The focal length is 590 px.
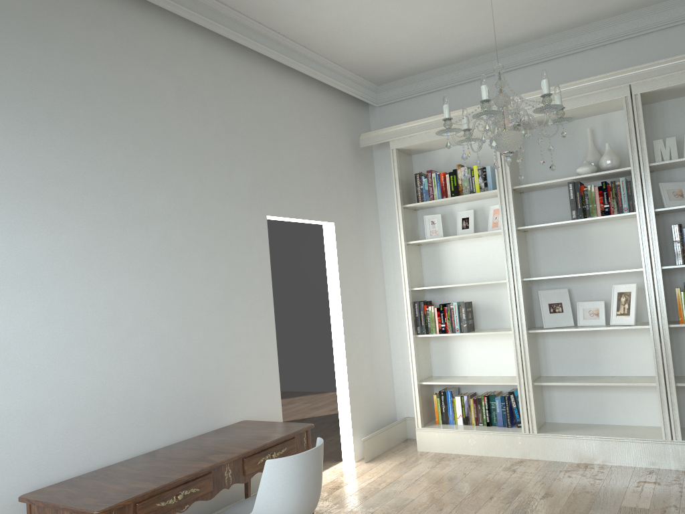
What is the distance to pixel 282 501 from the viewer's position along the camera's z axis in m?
2.57

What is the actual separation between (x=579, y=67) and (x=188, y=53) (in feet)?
10.1

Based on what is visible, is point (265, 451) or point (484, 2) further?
point (484, 2)

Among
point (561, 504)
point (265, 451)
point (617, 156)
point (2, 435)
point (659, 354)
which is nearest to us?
point (2, 435)

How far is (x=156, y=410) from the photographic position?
327cm

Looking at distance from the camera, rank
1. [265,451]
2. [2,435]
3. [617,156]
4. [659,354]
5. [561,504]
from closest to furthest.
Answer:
[2,435] → [265,451] → [561,504] → [659,354] → [617,156]

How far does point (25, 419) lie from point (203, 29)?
8.54ft

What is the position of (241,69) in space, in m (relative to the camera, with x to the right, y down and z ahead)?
(-0.72, -1.33, 4.20)

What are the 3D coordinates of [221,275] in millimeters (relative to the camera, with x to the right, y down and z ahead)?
(-779, 118, 3806)

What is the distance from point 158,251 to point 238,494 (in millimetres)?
1611

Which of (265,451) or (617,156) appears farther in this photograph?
(617,156)

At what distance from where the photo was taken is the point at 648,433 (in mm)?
4303

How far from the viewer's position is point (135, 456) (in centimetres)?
312

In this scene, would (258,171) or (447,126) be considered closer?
(447,126)

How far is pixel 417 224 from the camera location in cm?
550

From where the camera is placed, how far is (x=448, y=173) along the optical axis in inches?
206

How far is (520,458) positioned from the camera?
4.62m

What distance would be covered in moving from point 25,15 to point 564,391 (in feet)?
14.7

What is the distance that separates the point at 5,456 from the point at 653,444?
3976 mm

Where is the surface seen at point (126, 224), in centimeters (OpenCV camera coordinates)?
(-117, -18, 323)

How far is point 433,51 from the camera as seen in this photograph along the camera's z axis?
4954mm

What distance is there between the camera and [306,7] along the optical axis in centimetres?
401

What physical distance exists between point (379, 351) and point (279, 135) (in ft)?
7.18
